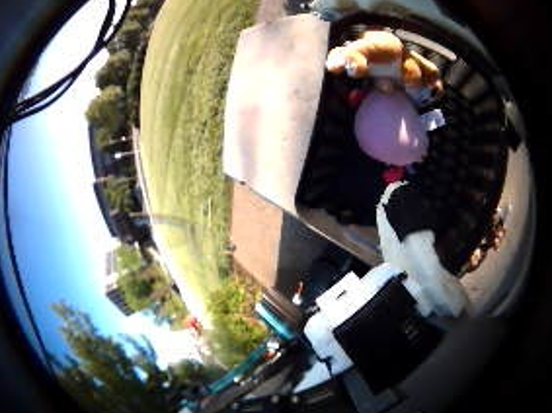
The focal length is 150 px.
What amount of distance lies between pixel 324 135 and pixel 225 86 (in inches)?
57.46

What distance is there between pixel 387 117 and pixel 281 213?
3.537 feet

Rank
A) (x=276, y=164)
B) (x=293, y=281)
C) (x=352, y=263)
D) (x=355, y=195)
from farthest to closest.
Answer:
(x=293, y=281)
(x=352, y=263)
(x=276, y=164)
(x=355, y=195)

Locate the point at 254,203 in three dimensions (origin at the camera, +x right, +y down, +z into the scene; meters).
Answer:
(-0.202, -0.028, 1.396)

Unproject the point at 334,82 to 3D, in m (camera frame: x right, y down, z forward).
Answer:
(0.090, -0.181, 0.169)

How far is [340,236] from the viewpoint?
232 millimetres

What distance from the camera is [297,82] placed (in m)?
0.29

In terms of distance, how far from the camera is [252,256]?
1723 millimetres

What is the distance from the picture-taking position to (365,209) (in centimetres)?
30.0

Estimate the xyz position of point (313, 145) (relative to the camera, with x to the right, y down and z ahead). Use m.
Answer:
(0.055, -0.089, 0.203)

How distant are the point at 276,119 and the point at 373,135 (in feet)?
0.89

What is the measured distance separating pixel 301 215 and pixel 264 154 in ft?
0.87

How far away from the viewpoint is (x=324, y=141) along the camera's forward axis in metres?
0.22

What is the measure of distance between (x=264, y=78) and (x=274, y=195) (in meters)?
0.36

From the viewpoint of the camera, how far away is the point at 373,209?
290mm

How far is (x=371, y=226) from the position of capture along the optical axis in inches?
10.53

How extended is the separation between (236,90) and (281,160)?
0.30 meters

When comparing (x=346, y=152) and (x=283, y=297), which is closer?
(x=346, y=152)

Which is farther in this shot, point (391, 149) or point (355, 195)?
point (355, 195)

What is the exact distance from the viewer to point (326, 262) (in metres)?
0.64

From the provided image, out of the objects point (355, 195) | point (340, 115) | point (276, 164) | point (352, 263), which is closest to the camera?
point (340, 115)

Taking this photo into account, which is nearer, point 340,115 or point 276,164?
point 340,115

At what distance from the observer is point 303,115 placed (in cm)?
32.0
